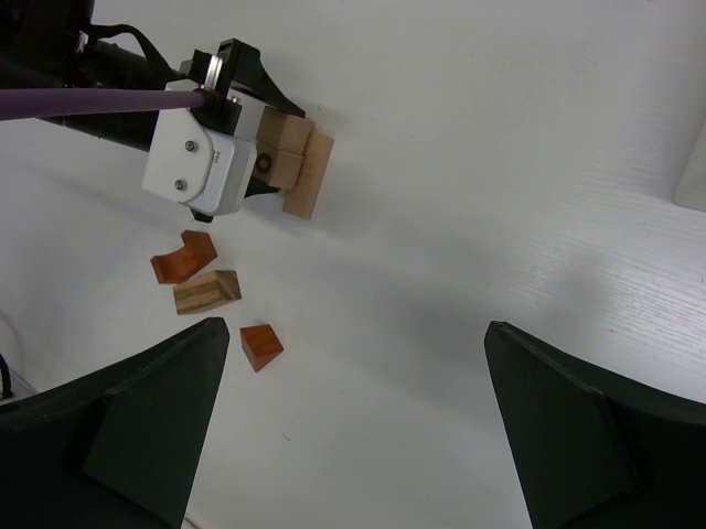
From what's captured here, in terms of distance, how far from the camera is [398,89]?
360 millimetres

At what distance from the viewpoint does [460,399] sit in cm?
33.0

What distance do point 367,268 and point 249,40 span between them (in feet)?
0.874

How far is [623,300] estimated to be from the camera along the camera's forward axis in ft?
0.935

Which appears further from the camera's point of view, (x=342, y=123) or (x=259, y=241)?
(x=259, y=241)

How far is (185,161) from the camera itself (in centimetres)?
21.3

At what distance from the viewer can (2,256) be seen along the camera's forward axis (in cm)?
62.6

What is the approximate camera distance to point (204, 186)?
216 millimetres

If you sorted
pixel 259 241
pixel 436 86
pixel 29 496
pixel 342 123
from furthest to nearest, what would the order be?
pixel 259 241 → pixel 342 123 → pixel 436 86 → pixel 29 496

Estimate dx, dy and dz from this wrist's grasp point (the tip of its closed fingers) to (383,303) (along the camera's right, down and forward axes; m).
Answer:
(0.021, 0.006, 0.212)

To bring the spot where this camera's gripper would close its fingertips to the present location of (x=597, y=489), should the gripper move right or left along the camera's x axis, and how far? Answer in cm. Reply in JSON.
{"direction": "right", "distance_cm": 4.7}

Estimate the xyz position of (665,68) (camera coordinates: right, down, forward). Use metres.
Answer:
(0.198, -0.131, 0.279)

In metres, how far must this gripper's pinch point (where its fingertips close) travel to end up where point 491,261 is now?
0.203

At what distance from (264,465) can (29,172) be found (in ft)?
1.736

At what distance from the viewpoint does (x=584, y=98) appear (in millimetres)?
299

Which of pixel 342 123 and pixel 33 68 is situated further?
pixel 342 123

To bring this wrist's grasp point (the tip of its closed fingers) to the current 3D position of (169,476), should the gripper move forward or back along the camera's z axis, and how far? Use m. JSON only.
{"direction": "back", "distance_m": 0.043}

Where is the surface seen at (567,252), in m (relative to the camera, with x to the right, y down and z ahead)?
(0.144, -0.012, 0.301)

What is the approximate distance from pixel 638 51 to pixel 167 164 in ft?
1.000

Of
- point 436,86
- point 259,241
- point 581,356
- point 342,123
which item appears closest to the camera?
point 581,356

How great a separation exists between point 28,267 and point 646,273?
28.39 inches

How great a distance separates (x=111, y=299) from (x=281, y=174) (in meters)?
0.298

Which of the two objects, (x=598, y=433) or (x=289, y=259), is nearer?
(x=598, y=433)

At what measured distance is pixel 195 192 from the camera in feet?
0.707

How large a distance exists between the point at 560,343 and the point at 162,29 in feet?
1.722

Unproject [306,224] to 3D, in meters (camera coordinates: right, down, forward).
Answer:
(-0.050, -0.042, 0.396)

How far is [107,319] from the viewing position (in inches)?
20.35
